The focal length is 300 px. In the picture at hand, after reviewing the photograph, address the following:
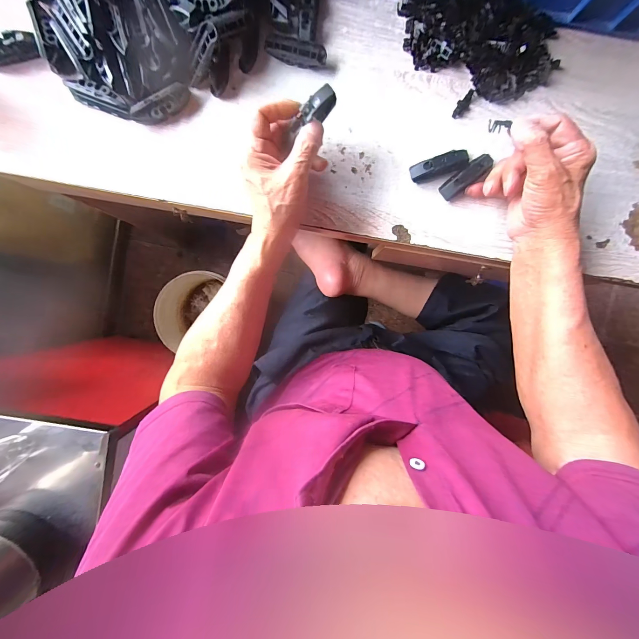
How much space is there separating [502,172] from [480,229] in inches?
2.64

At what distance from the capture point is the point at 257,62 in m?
0.351

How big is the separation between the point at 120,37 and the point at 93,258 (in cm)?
93.2

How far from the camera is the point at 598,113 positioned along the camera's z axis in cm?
35.6

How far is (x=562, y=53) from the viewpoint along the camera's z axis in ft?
1.149

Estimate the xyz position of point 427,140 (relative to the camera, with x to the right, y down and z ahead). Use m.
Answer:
(0.134, -0.221, 0.364)

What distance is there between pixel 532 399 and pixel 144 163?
2.072 feet

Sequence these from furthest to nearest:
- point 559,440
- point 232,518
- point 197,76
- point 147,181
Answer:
point 147,181
point 197,76
point 559,440
point 232,518

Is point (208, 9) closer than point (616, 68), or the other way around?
point (208, 9)

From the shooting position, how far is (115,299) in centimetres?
106.0

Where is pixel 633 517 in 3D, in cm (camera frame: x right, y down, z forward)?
(23.2, 14.7, 21.9)

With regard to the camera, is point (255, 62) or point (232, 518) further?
point (255, 62)

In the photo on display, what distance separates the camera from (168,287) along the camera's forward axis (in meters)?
0.890

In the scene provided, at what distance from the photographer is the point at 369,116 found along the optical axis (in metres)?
0.361

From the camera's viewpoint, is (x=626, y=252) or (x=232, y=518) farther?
(x=626, y=252)

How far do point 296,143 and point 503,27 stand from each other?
28.3cm

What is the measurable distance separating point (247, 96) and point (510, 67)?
0.314 metres

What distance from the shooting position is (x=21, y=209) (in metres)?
0.797

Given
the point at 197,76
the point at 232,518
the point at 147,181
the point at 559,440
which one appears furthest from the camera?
the point at 147,181

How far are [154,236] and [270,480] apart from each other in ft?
3.353

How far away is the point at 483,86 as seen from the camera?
1.143 feet

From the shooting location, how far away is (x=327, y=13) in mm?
350

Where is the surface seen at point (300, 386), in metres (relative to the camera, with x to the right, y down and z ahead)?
(-0.025, 0.089, 0.399)
